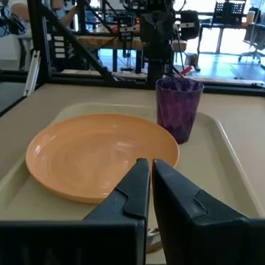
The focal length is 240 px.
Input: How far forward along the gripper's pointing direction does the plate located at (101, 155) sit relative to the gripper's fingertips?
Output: 30.4 centimetres
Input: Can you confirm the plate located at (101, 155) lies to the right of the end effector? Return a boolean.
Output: false
